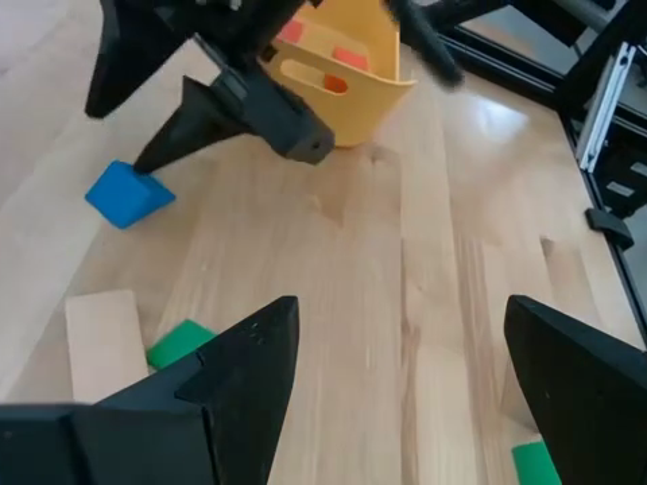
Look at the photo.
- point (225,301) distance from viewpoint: 24.8 cm.
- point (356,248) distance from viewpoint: 30.1 cm.
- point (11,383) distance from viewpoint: 19.5 cm.
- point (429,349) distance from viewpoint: 27.3 cm.
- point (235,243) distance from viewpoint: 27.2 cm.
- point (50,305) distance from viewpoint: 21.9 cm.
